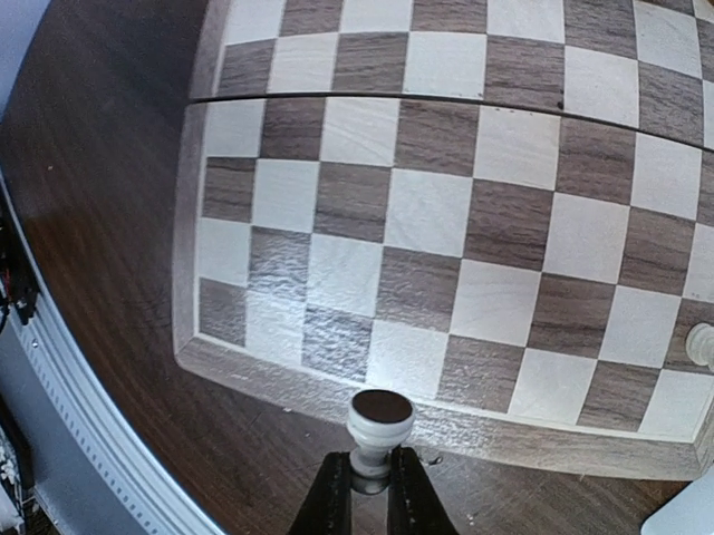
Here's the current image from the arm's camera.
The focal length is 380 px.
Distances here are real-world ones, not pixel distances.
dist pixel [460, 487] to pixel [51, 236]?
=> Estimated: 385 millimeters.
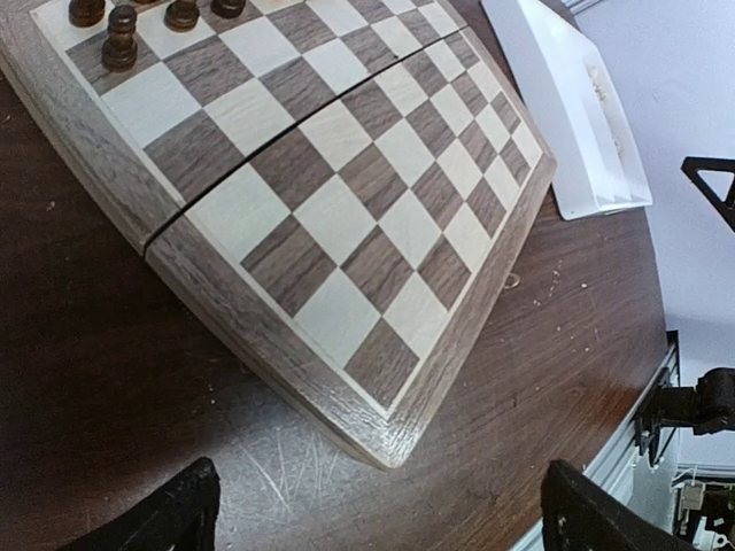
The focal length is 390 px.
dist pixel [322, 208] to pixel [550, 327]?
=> Estimated: 231 millimeters.
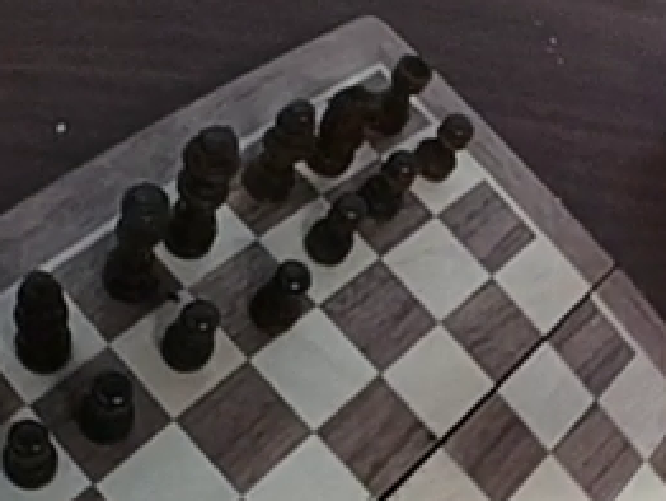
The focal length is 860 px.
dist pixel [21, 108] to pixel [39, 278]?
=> Estimated: 122 millimeters.
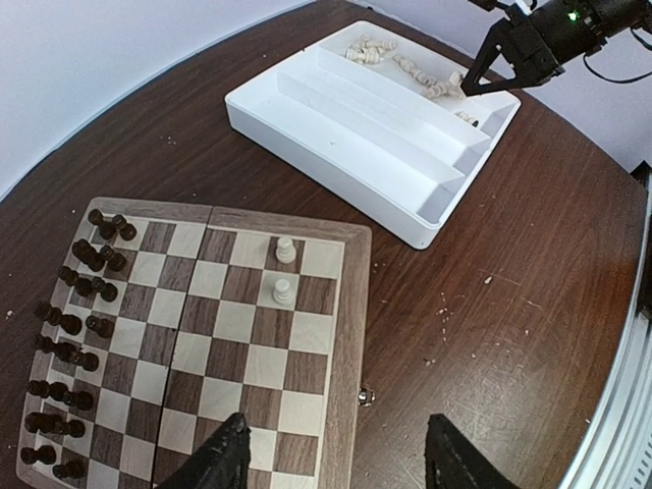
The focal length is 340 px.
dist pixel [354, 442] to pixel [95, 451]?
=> Estimated: 204 millimeters.
